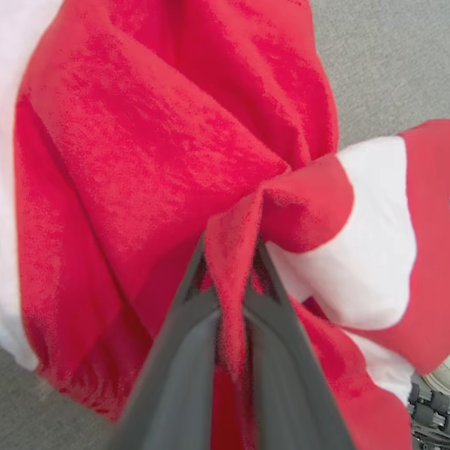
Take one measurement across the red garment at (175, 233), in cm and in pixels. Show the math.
True span ≈ 15.3 cm
Edges: (47, 378), (322, 68)
Span in the image = √((322 - 47)² + (378 - 68)²) = 414 px
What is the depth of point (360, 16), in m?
0.257
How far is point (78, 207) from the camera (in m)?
0.126
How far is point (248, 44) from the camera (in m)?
0.157
